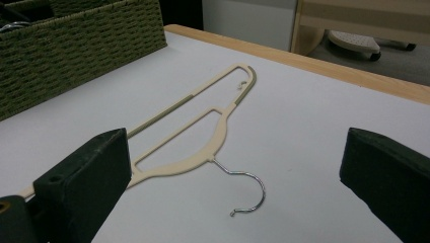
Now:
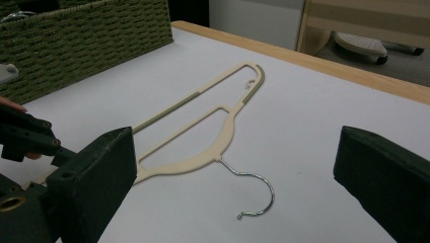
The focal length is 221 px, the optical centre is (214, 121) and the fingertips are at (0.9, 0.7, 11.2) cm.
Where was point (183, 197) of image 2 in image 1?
[178, 197]
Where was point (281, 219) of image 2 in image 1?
[274, 214]
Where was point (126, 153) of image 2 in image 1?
[119, 155]
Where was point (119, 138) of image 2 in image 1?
[111, 140]
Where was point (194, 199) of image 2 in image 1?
[188, 199]
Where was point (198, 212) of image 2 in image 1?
[192, 210]
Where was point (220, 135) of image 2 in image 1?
[213, 136]
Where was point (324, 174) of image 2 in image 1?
[316, 171]
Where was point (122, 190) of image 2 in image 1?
[114, 193]
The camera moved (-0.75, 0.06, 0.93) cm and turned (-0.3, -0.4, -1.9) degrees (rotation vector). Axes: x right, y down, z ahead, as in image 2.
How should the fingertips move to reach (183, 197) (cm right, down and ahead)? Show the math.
Match in image 1: (178, 197)
Lens distortion: small
With the camera's turn undone = (178, 197) rotated by (0.3, 0.4, 1.9) degrees = (177, 194)
Shift in x = 177 - 183 = -6 px, too small to triangulate
Estimated depth ≈ 22.5 cm
Right of the camera = (x - centre x) * depth / focal length = (183 - 214) * 22.5 / 221 = -3.2 cm
Down from the camera = (y - centre y) * depth / focal length = (197 - 121) * 22.5 / 221 = 7.7 cm
Offset = (right, down, depth) - fingertips = (-3.2, 7.7, 22.5) - (0.9, 0.7, 11.2) = (-4.1, 7.0, 11.3) cm
Would the fingertips close on that exact spot? no
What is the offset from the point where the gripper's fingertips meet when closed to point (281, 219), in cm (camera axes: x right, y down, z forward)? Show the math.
Match in image 1: (274, 214)
Lens distortion: small
With the camera's turn undone = (274, 214) rotated by (0.3, 0.4, 1.9) degrees = (272, 215)
Shift in x = 272 - 281 = -9 px, too small to triangulate
Estimated depth ≈ 20.3 cm
Right of the camera = (x - centre x) * depth / focal length = (281 - 214) * 20.3 / 221 = 6.2 cm
Down from the camera = (y - centre y) * depth / focal length = (219 - 121) * 20.3 / 221 = 9.0 cm
Offset = (right, down, depth) - fingertips = (6.2, 9.0, 20.3) - (0.9, 0.7, 11.2) = (5.3, 8.3, 9.1) cm
Would the fingertips close on that exact spot? no
